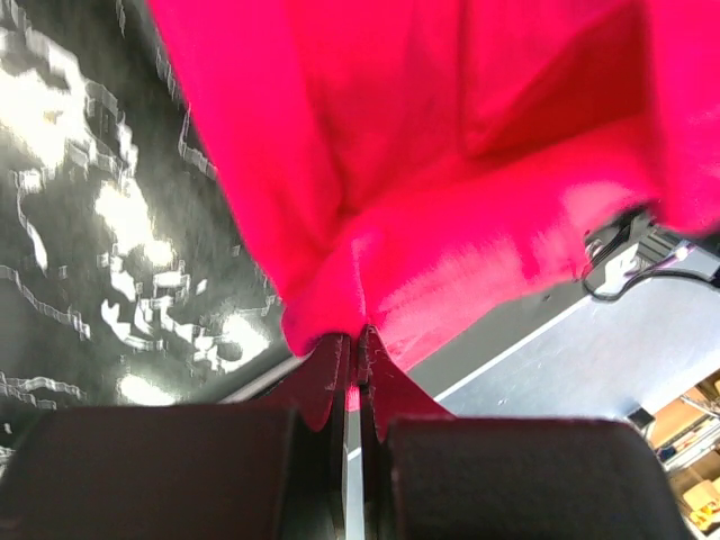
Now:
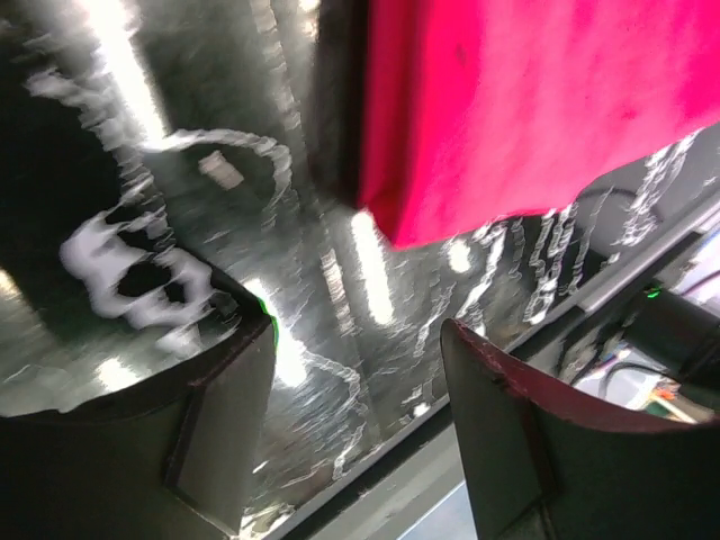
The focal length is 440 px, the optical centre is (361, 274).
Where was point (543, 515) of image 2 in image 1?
on the gripper
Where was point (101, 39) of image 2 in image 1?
out of view
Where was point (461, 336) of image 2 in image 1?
on the gripper
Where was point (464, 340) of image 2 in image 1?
on the gripper
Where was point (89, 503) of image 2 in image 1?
on the gripper
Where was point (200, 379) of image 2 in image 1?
on the gripper
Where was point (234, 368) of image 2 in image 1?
on the gripper
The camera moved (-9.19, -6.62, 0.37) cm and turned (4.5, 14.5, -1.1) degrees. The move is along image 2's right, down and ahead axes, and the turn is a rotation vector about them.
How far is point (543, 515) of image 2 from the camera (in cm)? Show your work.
In image 1: it moves with the camera, so can't triangulate
Depth by eye ≈ 7.2 cm
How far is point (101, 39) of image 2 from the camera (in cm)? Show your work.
In image 1: out of view, so can't triangulate
Depth by eye ≈ 8.4 cm
